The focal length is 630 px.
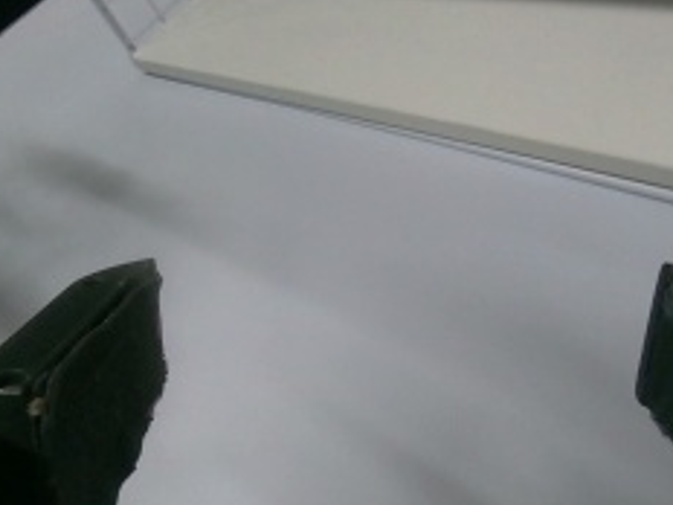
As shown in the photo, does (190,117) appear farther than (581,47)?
Yes

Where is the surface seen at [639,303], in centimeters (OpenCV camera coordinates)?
(9.0, 1.5, 18.5)

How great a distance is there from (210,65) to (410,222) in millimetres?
167

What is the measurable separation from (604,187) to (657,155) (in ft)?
0.07

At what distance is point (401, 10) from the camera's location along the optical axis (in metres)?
0.31

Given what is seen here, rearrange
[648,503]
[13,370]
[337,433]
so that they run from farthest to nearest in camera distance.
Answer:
[337,433], [648,503], [13,370]

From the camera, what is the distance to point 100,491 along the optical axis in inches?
2.95

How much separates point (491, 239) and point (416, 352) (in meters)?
0.05

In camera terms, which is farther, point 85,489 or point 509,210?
point 509,210

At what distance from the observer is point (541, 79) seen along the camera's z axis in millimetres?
241

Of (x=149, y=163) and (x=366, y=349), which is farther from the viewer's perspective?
(x=149, y=163)

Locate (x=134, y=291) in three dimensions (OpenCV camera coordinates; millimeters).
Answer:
(-27, 5, 86)

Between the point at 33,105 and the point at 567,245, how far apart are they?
0.36m

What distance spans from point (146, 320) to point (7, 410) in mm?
27

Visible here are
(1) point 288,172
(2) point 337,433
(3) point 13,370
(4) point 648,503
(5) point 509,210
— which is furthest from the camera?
(1) point 288,172

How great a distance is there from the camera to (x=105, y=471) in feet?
0.25

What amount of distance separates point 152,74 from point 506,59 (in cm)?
22.3

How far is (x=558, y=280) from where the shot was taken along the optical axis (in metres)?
0.20

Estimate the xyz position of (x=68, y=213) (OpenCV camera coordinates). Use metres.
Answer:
(-0.138, -0.020, 0.325)

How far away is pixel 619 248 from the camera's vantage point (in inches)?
7.84

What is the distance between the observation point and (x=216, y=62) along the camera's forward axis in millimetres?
340

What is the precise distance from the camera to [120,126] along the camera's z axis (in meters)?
0.36

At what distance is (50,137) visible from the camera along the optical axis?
1.257 feet
